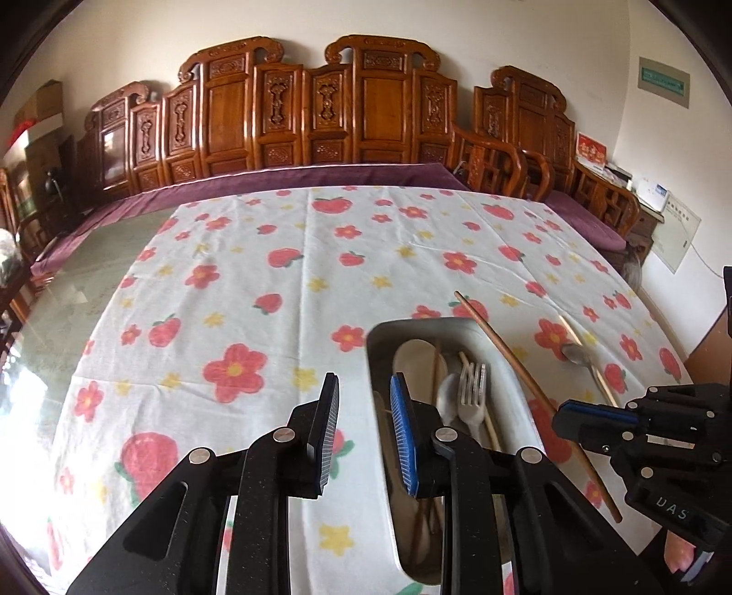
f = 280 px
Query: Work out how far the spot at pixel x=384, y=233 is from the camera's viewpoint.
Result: 45.4 centimeters
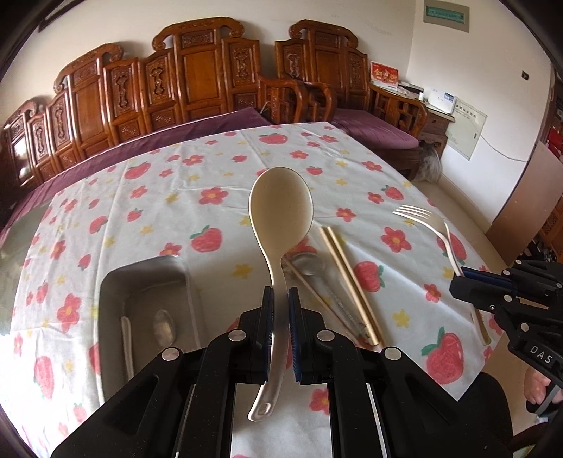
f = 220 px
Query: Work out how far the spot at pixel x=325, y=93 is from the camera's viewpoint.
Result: 70.1 centimeters
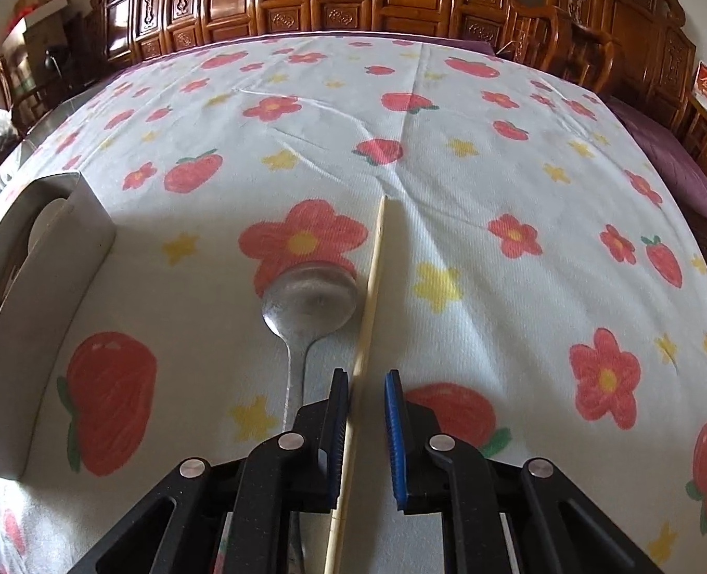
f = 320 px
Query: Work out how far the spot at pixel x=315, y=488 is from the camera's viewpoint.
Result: 6.4 centimeters
